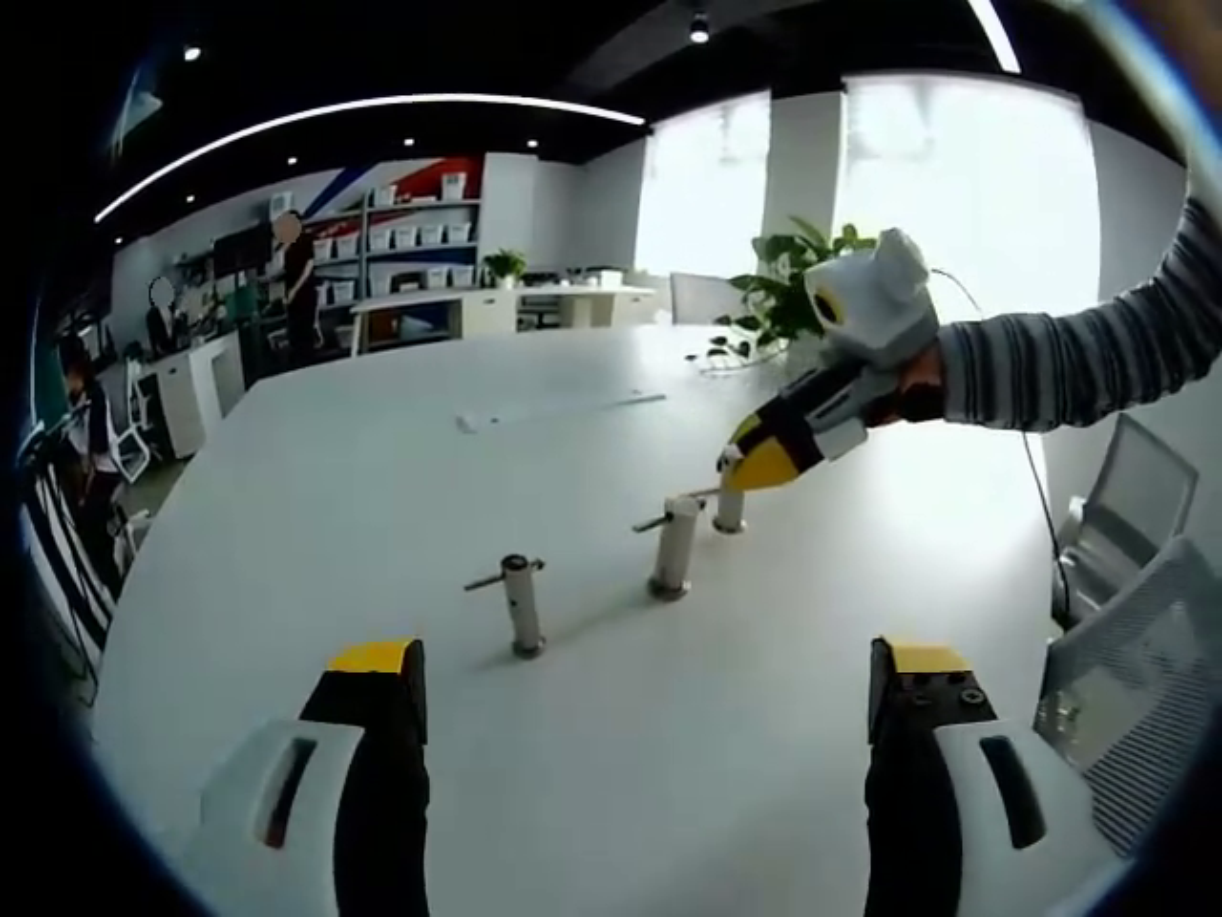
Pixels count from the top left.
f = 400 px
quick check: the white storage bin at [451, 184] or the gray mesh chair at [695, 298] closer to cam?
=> Pretty sure it's the gray mesh chair.
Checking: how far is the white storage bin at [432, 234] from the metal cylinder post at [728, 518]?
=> Looks like 5.296 m.
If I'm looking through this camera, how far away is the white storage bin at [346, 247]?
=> About 3.342 m.
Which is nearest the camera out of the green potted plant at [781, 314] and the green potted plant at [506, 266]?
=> The nearer one is the green potted plant at [781, 314].
